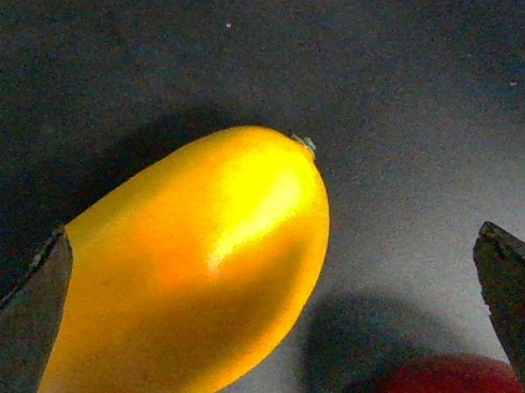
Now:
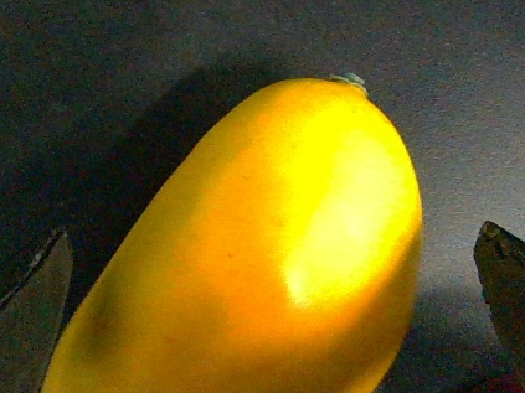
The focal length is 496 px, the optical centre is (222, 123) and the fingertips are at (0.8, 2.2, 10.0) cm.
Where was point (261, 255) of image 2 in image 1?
[195, 242]
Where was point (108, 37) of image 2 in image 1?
[93, 73]
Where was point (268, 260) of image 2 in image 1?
[200, 248]
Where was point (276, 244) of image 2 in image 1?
[208, 238]
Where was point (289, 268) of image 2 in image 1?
[214, 257]
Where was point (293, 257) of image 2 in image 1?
[219, 249]
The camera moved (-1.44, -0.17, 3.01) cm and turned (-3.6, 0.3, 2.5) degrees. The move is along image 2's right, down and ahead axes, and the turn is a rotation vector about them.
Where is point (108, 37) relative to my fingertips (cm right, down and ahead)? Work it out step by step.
Same point in image 1: (93, 73)
Lens distortion: small
Without the rotation = (93, 73) rotated by (3.6, -0.3, -2.5) degrees = (86, 47)
Parallax in x = 86 - 108 = -22 px
Pixels from centre = 86 - 222 = -136 px
Depth = (focal length * move right - pixels from centre * move ahead) / parallax = (496 * (-1.44) - (-136) * 3.01) / (-22) = (-714.24 - (-409.36)) / (-22) = -304.88 / (-22) = 13.9 cm
Right of the camera = (x - centre x) * depth / focal length = (108 - 222) * 13.9 / 496 = -3.2 cm
Down from the camera = (y - centre y) * depth / focal length = (37 - 123) * 13.9 / 496 = -2.4 cm
Offset = (right, down, depth) - fingertips = (-3.2, -2.4, 13.9) - (0.8, 2.2, 10.0) = (-4.0, -4.6, 3.9) cm
Between the fingers? no
